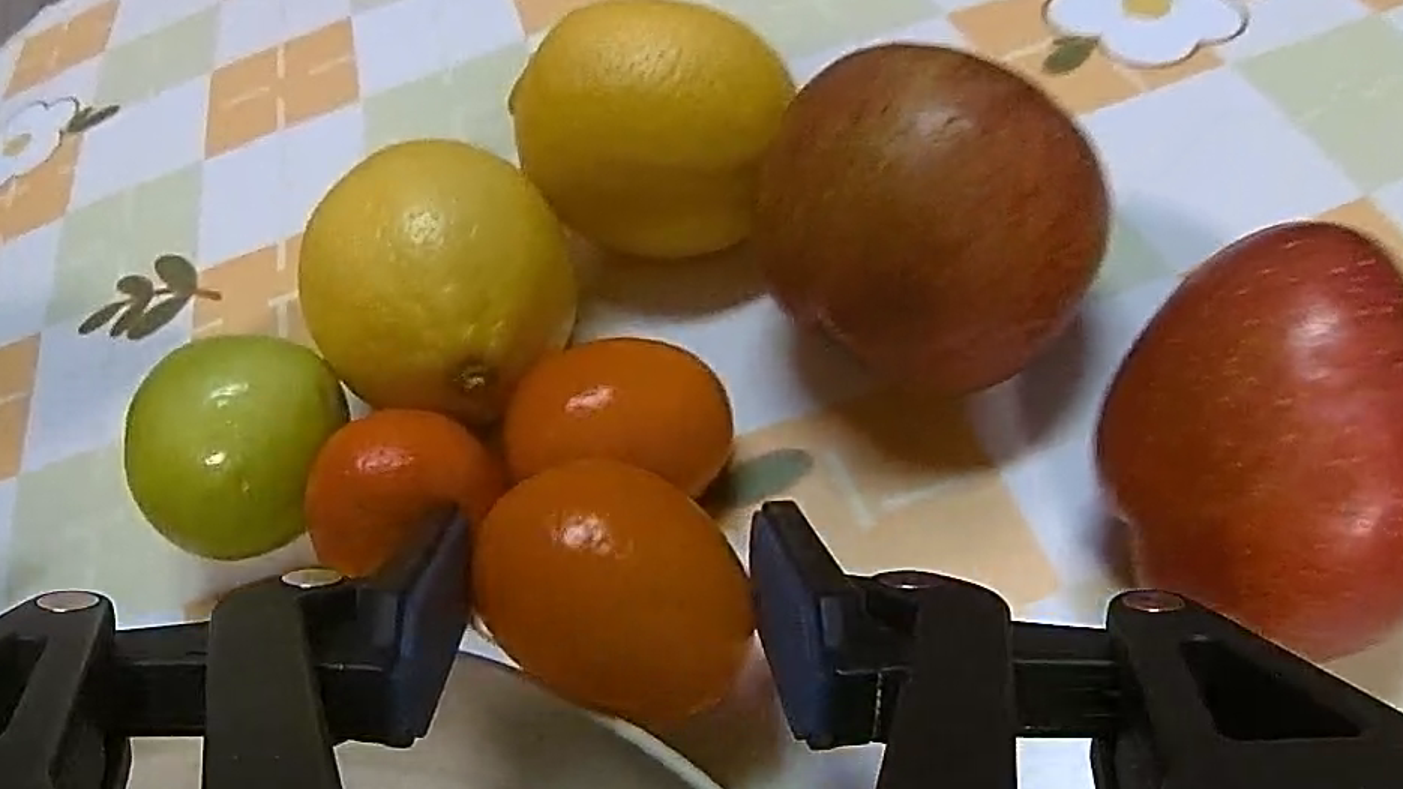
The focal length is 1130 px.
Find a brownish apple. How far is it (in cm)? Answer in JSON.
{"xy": [926, 209], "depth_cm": 18.0}
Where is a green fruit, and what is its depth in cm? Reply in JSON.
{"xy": [228, 444], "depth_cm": 20.3}
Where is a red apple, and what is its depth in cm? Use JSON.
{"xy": [1285, 437], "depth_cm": 12.9}
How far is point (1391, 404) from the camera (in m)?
0.122
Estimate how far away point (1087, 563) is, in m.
0.178
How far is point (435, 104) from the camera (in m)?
0.329
